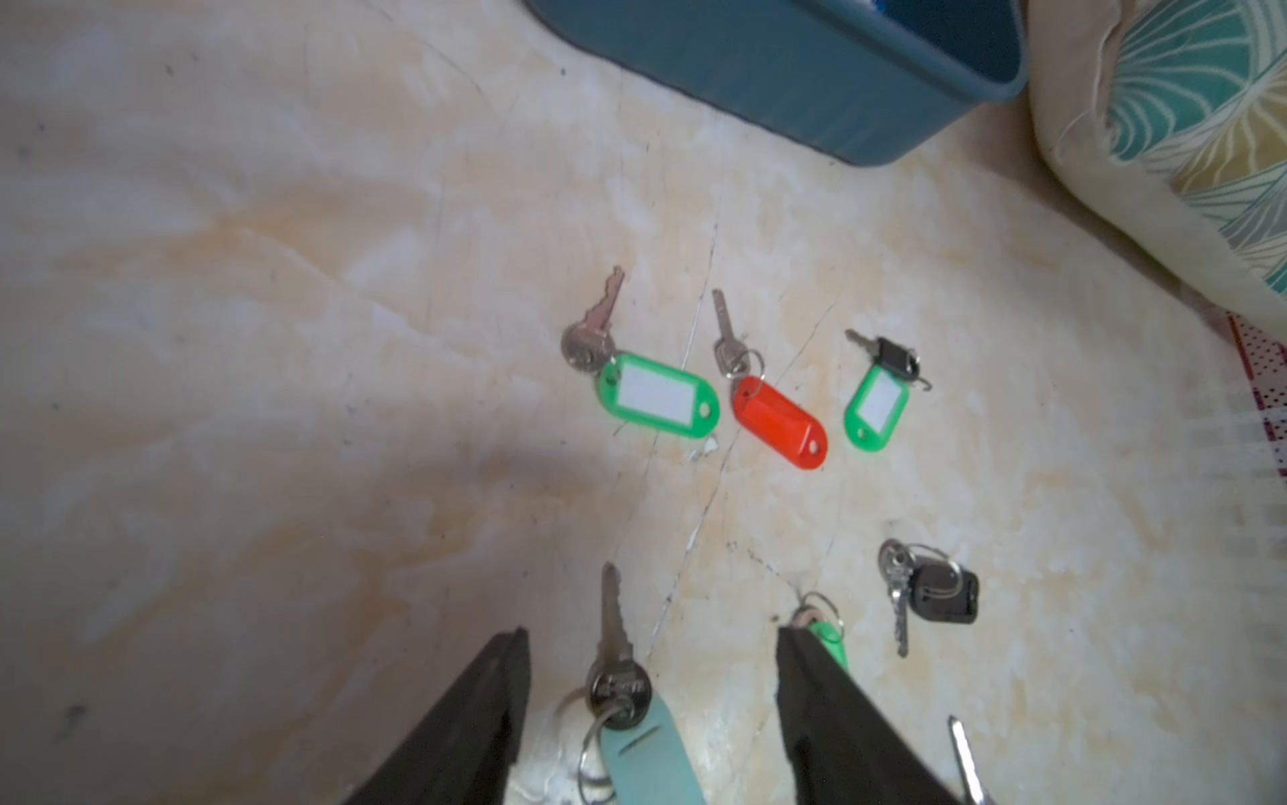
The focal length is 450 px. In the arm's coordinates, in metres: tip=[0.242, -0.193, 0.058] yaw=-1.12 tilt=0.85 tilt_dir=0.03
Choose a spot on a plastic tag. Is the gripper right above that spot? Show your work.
Plastic tag: pixel (654, 395)
Where the gripper would land: (582, 619)
Error right in the image ≈ 0.023 m
Error up in the image ≈ 0.069 m
Image right, in the arm's axes = (cos(yaw), sin(yaw)) = (cos(-1.12), sin(-1.12)) = (0.436, -0.900)
Image up, in the arm's axes = (-sin(yaw), cos(yaw)) = (0.900, 0.436)
Move = error right × image right + error up × image up = 0.023 × (0.436, -0.900) + 0.069 × (0.900, 0.436) = (0.072, 0.009) m
Target = tip + move = (0.242, -0.193) + (0.072, 0.009) = (0.314, -0.184) m
Distance to move = √(0.072² + 0.009²) = 0.073 m
Lined up (within 0.02 m)? 0.073 ≥ 0.02, so no
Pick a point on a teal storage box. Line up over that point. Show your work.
Teal storage box: pixel (846, 76)
Where the gripper would land: (582, 619)
Error right in the image ≈ 0.089 m
Error up in the image ≈ 0.193 m
Image right, in the arm's axes = (cos(yaw), sin(yaw)) = (cos(-1.12), sin(-1.12)) = (0.436, -0.900)
Image up, in the arm's axes = (-sin(yaw), cos(yaw)) = (0.900, 0.436)
Move = error right × image right + error up × image up = 0.089 × (0.436, -0.900) + 0.193 × (0.900, 0.436) = (0.213, 0.004) m
Target = tip + move = (0.242, -0.193) + (0.213, 0.004) = (0.455, -0.189) m
Distance to move = √(0.213² + 0.004²) = 0.213 m
Lined up to begin with (within 0.02 m)? 0.213 ≥ 0.02, so no
